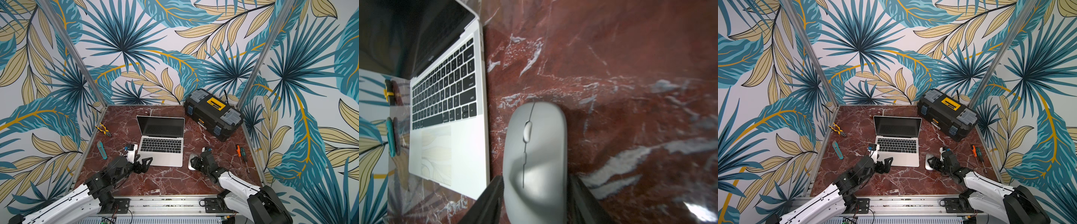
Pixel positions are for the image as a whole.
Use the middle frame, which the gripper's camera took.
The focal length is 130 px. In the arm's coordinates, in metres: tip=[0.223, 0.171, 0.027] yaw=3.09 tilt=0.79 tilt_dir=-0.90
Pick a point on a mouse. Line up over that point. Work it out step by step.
Mouse: pixel (534, 147)
Spot straight below the gripper: (536, 182)
Error right in the picture ≈ 0.002 m
Error up in the picture ≈ 0.025 m
Picture right, in the arm's axes = (cos(yaw), sin(yaw)) = (cos(3.09), sin(3.09)) = (-0.999, 0.052)
Picture up, in the arm's axes = (-sin(yaw), cos(yaw)) = (-0.052, -0.999)
Move = error right × picture right + error up × picture up = 0.002 × (-0.999, 0.052) + 0.025 × (-0.052, -0.999) = (-0.003, -0.025) m
Goal = tip + move = (0.223, 0.171) + (-0.003, -0.025) = (0.220, 0.146) m
Distance to move = √((-0.003)² + (-0.025)²) = 0.025 m
Lined up before moving (within 0.02 m)? 0.025 ≥ 0.02, so no
